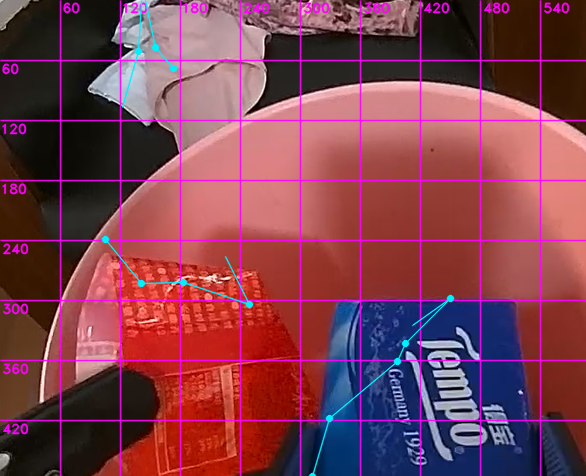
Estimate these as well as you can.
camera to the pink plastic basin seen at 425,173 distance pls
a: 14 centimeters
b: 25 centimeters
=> b
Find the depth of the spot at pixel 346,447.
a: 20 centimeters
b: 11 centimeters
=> b
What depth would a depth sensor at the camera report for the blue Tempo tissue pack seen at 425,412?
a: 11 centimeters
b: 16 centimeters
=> a
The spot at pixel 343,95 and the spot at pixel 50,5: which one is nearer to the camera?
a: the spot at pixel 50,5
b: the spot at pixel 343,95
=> b
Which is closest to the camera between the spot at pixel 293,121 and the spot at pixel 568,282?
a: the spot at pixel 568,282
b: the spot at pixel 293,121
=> a
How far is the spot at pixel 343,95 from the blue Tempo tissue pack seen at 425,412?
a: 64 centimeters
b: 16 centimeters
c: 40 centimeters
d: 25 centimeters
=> b
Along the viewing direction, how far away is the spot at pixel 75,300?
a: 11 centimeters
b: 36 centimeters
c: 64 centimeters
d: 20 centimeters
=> d
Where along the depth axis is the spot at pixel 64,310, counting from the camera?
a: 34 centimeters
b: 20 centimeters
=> b
